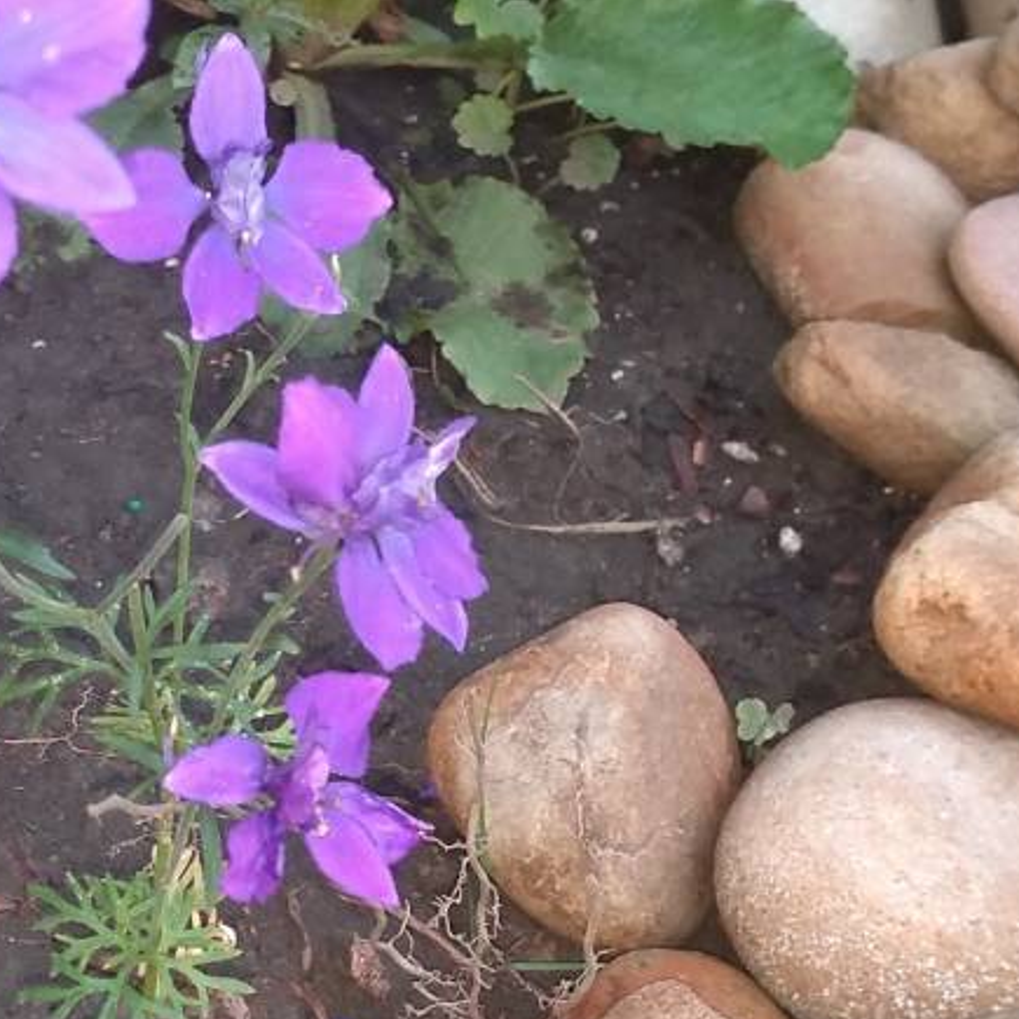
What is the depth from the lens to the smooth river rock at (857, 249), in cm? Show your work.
Opposite edges: (733, 213), (966, 213)
Physical span across the line of sight ≈ 5.6 cm
Span in pixels = 966 − 733 = 233 px
Focal length ≈ 2110 px
Depth = focal length × physical span ÷ span in pixels = 2110 × 5.6 ÷ 233 = 50.7 cm
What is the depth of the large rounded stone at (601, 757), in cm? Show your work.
Opposite edges: (601, 606), (601, 954)
Physical span across the line of sight ≈ 6.7 cm
Span in pixels = 954 − 606 = 348 px
Depth = focal length × physical span ÷ span in pixels = 2110 × 6.7 ÷ 348 = 40.6 cm
